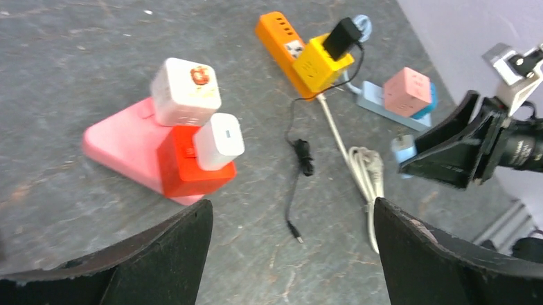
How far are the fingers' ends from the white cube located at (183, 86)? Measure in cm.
About 22.6 centimetres from the white cube located at (183, 86).
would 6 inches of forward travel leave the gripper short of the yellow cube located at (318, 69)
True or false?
true
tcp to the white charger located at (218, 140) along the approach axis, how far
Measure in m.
0.110 metres or so.
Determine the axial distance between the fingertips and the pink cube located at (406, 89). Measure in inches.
Still 13.6 inches.
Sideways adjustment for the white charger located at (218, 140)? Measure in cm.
6.7 centimetres to the left.
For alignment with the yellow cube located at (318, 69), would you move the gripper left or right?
The yellow cube located at (318, 69)? right.
